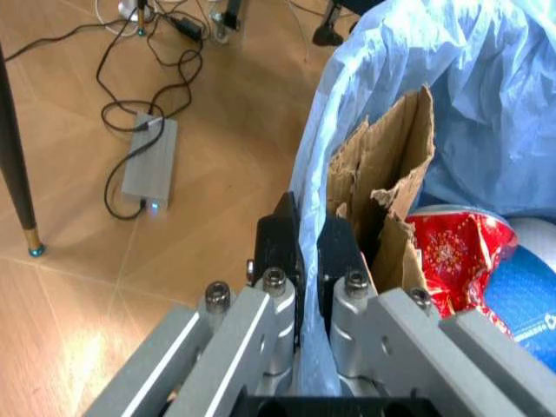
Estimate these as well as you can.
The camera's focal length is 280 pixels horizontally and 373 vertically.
[request] Compute the depth of the spot at pixel (420, 119) in camera coordinates. Answer in a sentence.
[reply] It's about 127mm away.
[request] Tell me how far into the scene the trash bin at (486, 104) sits, measured from the camera. Tell me briefly.
[reply] Maybe 147mm.
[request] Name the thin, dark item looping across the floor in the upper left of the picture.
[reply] It is a black cable.
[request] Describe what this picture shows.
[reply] A gripper is holding the edge of a blue plastic bag that contains torn cardboard and other rubbish, above a tan floor with a grey box and black cables on it.
[request] In terms of distance from the camera, does the point at (526, 300) exceed the spot at pixel (218, 146)?
[reply] no
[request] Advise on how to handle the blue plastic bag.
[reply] Hold it firmly by the rim and move it slowly so that it doesn't tear or spill its contents.
